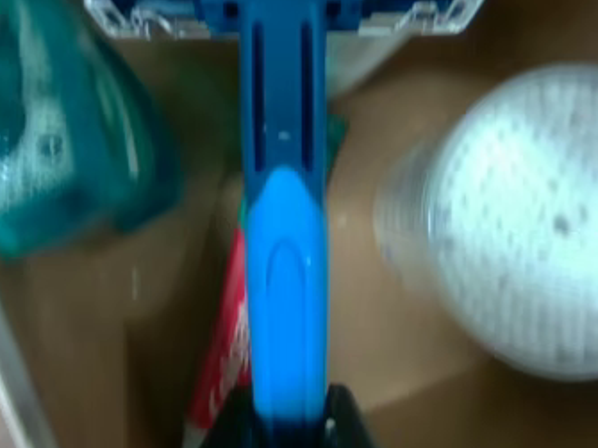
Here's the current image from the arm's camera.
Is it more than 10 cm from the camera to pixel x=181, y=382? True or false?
true
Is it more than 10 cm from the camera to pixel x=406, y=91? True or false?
true
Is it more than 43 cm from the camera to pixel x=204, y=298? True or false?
false
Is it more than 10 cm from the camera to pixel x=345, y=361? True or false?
true
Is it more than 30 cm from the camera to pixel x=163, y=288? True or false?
false
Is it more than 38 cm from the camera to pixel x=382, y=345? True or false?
false
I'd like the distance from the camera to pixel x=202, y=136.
22.5 cm
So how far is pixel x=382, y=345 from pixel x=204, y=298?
7.3 cm
